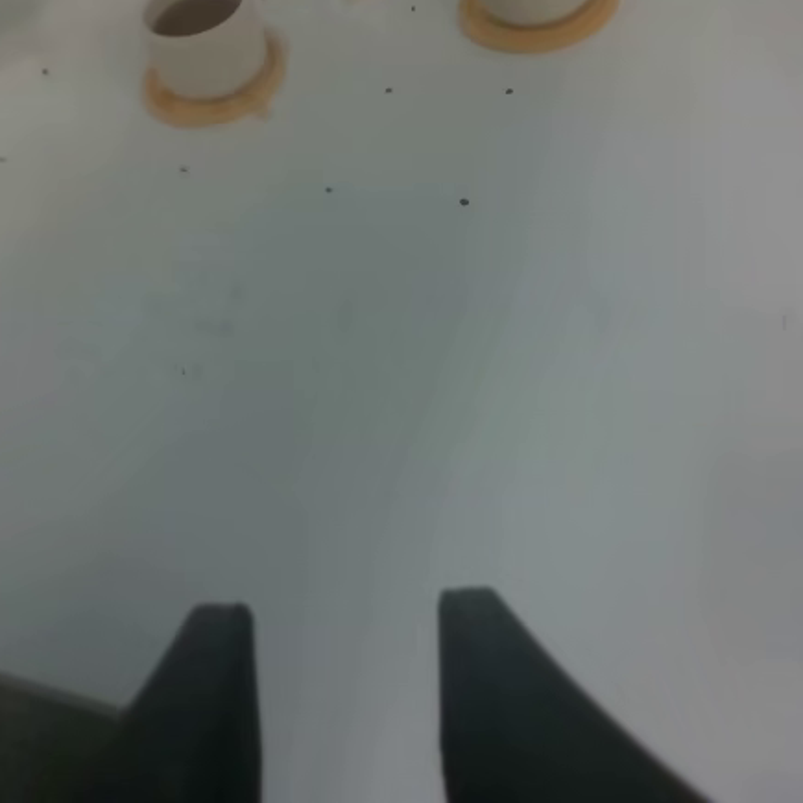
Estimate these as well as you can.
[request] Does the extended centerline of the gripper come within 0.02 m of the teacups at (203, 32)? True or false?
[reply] False.
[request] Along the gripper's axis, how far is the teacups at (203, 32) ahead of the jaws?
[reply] Close to 44.5 cm.
